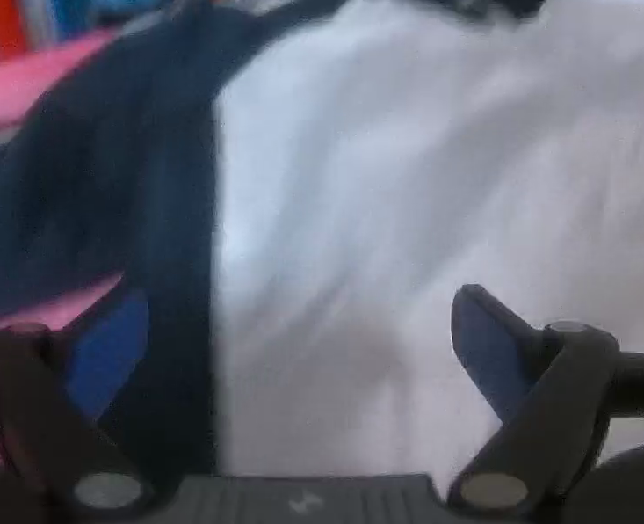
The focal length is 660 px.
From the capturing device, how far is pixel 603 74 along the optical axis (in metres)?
0.311

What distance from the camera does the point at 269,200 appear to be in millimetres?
243

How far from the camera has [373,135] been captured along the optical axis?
27.2 centimetres

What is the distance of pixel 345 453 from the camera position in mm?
163

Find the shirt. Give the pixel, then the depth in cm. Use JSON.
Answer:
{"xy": [570, 170], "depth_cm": 24.3}

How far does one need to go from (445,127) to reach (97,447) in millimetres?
232

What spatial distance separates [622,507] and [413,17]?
360 mm

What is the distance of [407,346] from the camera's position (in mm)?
188

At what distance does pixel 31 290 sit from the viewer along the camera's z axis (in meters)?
0.237

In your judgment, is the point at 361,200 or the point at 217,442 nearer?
the point at 217,442

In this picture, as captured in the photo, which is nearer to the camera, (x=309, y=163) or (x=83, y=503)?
(x=83, y=503)

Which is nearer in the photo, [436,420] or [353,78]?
[436,420]

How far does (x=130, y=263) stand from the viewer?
22.6 cm

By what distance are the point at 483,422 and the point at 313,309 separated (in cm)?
6.5

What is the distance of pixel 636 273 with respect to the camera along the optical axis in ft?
0.645

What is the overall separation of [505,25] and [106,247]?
0.267 meters

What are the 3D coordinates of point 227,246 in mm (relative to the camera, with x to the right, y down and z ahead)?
(-33, -5, 227)

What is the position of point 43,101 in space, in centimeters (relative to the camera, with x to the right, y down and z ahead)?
(-13.9, -7.6, 30.0)
